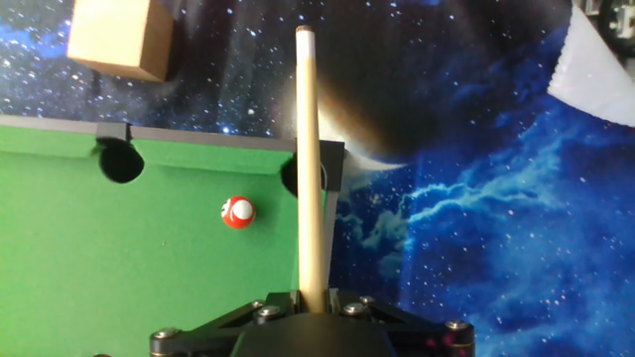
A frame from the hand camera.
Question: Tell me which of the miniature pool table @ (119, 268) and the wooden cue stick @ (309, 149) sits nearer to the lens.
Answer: The wooden cue stick

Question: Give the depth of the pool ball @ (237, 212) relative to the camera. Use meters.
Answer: 0.334 m

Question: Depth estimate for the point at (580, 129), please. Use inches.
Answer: 16.2 in

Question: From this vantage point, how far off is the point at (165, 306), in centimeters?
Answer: 35.5 cm

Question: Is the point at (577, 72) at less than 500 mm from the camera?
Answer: Yes

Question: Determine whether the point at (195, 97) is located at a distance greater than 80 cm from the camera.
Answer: No

